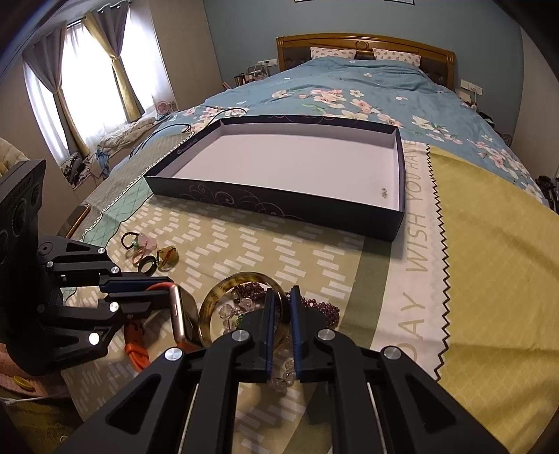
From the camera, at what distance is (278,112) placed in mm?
523

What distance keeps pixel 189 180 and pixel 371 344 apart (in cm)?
21.3

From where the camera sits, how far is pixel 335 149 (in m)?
0.255

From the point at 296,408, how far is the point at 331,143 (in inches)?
11.62

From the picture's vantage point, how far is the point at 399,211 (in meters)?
0.131

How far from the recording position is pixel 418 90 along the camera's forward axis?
3.210 feet

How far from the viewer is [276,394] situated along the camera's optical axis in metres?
0.100

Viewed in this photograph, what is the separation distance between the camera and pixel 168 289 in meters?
0.140

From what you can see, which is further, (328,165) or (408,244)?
(328,165)

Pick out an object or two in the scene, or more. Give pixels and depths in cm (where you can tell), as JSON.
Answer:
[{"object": "yellow cloth", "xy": [495, 279]}, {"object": "wooden headboard", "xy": [367, 43]}, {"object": "floral bedspread", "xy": [349, 90], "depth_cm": 70.0}]

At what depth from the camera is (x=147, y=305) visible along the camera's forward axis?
0.406 feet

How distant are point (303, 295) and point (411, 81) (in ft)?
5.754

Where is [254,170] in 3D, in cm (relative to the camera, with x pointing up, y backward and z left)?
(8.6, -24.6, 3.1)

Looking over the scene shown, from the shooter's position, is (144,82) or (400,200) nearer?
(400,200)

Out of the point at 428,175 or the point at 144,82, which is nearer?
the point at 428,175

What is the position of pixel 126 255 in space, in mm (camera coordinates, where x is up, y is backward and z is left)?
(-15, -189, 167)

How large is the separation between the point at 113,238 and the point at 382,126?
0.386 metres

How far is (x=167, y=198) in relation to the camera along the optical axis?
0.244 m
